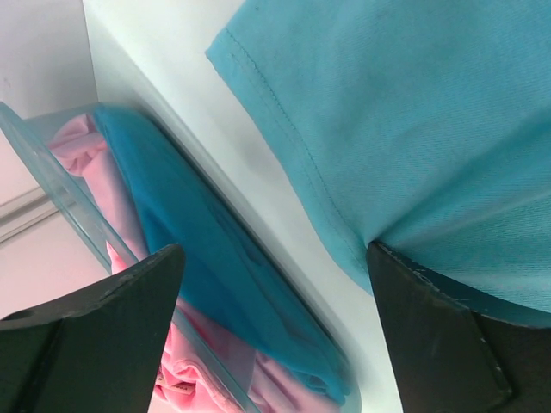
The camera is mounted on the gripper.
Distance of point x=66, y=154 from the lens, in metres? 0.240 m.
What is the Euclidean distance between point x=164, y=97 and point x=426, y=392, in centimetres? 20.8 cm.
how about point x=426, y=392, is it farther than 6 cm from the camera Yes.
